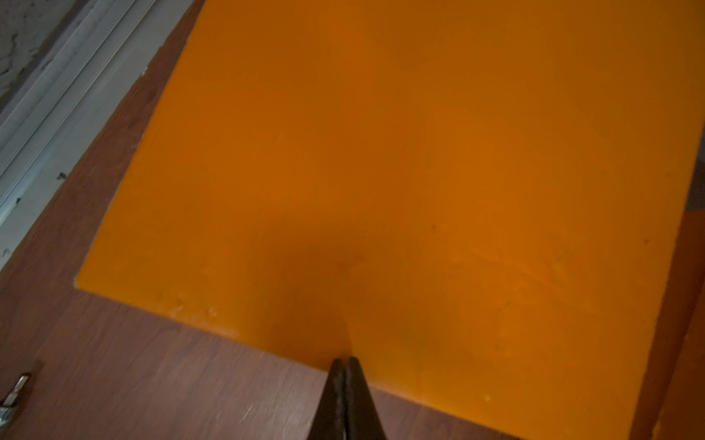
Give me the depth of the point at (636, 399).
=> 4.2 in
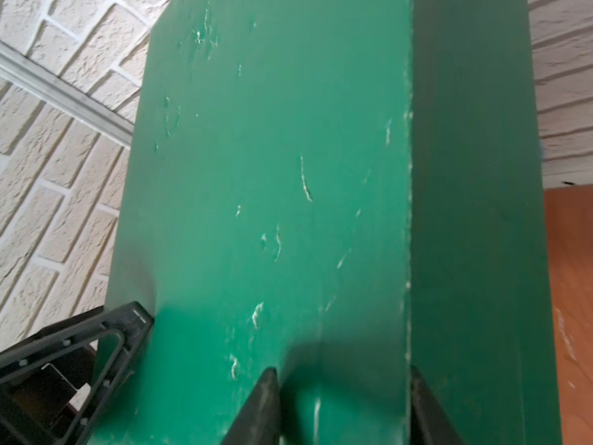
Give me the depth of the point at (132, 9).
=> 17.3 in
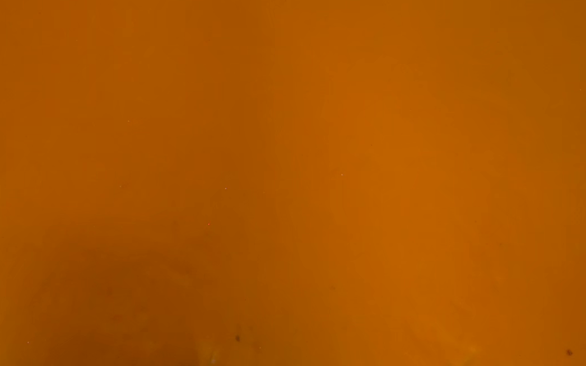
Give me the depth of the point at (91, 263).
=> 3.4 in
